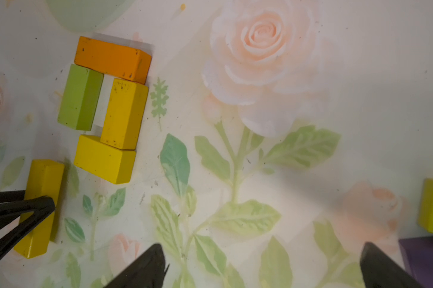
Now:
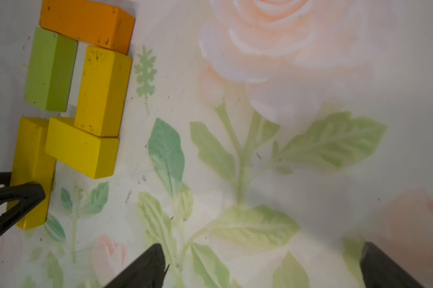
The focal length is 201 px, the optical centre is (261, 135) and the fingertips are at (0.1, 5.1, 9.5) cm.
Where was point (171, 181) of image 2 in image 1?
[179, 184]
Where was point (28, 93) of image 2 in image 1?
[61, 116]
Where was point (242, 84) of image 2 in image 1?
[235, 106]
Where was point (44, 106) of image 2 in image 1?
[74, 126]
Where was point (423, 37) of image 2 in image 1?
[363, 72]
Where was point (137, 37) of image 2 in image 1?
[153, 71]
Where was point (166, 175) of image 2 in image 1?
[174, 180]
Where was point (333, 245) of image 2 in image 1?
[306, 228]
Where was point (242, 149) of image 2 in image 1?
[235, 156]
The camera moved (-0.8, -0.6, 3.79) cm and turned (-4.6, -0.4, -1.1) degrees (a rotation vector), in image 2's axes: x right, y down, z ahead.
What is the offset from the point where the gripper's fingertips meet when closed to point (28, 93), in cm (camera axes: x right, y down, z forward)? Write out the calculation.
Match in image 1: (61, 116)
Lens distortion: small
With the camera's turn undone = (61, 116) rotated by (4.6, 0.4, 1.1) degrees = (62, 96)
Shift in x = 62 − 28 = 34 px
Pixels from centre = 62 − 261 = -199 px
Depth = (focal length × move right − pixels from centre × move ahead) ÷ shift = (201 × (-0.8) − (-199) × 3.79) ÷ 34 = (-160.8 − (-754.21)) ÷ 34 = 593.41 ÷ 34 = 17.5 cm
Right of the camera ≈ -20.4 cm
Down from the camera ≈ -3.5 cm
Offset = (right, down, depth) − fingertips = (-20.4, -3.5, 17.5) − (0.1, 5.1, 9.5) = (-20.5, -8.6, 8.0) cm
Is that point where the fingertips would close? no
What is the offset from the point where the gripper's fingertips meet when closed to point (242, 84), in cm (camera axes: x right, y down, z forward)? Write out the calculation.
Match in image 1: (235, 106)
Lens distortion: small
With the camera's turn undone = (235, 106) rotated by (4.6, 0.4, 1.1) degrees = (237, 89)
Shift in x = 237 − 242 = -5 px, too small to triangulate
Depth by eye ≈ 12.9 cm
Right of the camera ≈ -1.2 cm
Down from the camera ≈ -3.1 cm
Offset = (right, down, depth) − fingertips = (-1.2, -3.1, 12.9) − (0.1, 5.1, 9.5) = (-1.3, -8.2, 3.4) cm
Is that point where the fingertips would close? no
